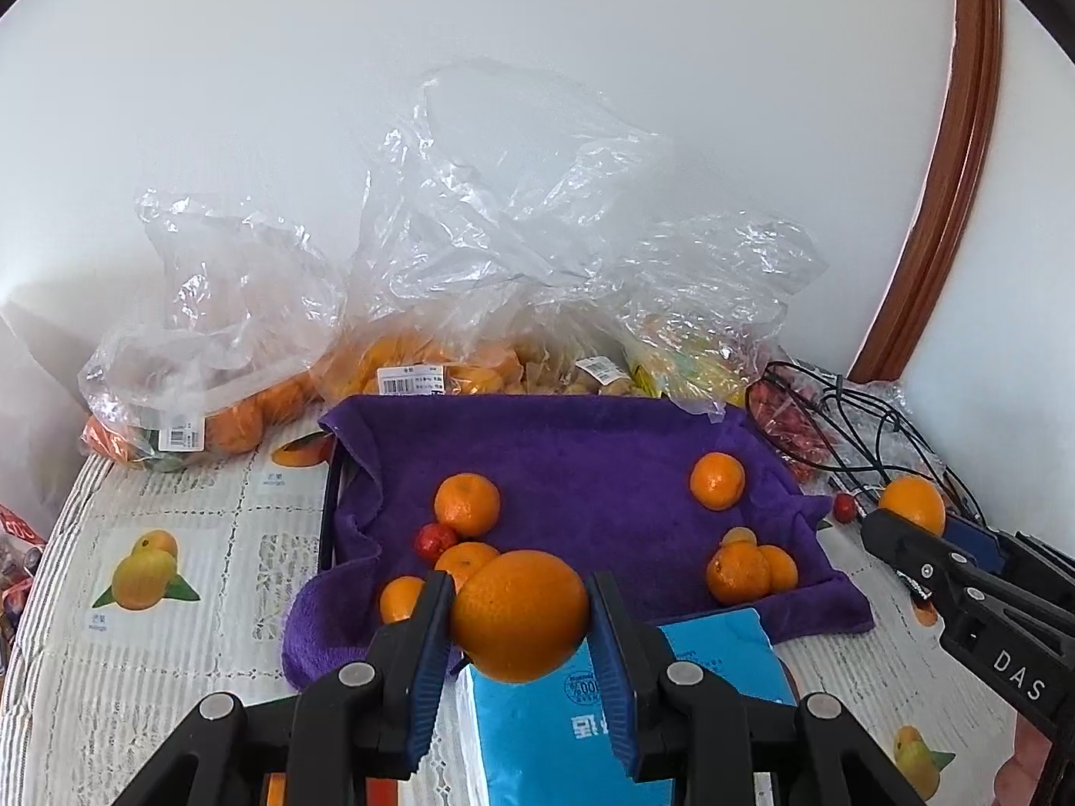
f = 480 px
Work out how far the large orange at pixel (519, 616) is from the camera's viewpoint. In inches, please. 4.0 inches
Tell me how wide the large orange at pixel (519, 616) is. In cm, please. 3.2 centimeters
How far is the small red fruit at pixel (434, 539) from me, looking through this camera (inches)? 10.5 inches
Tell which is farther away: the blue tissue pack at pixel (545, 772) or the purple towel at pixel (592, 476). the purple towel
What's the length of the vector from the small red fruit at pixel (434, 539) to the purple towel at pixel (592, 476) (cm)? 14.3 centimeters
